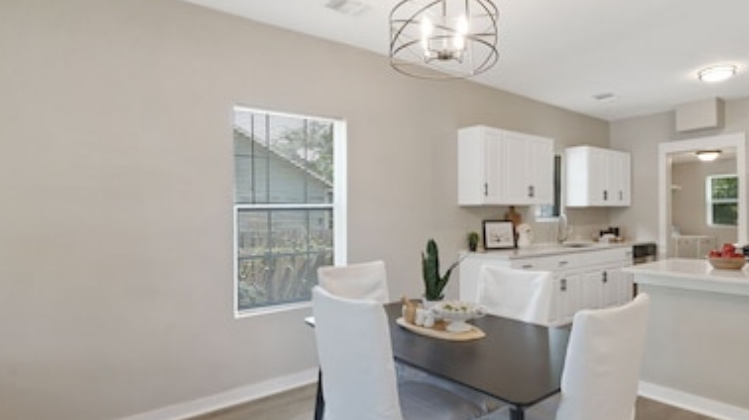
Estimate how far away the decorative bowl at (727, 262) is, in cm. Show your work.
Opposite edges: (708, 261), (747, 261)
Actual span ≈ 24.6 cm
Apparent span = 747 − 708 = 39 px
Focal length ≈ 460 px
Depth = focal length × actual span / apparent span = 460 × 24.6 / 39 = 290.2 cm
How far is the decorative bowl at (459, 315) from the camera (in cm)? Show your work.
Opposite edges: (431, 314), (482, 314)
Actual span ≈ 23.3 cm
Apparent span = 482 − 431 = 51 px
Depth = focal length × actual span / apparent span = 460 × 23.3 / 51 = 210.2 cm
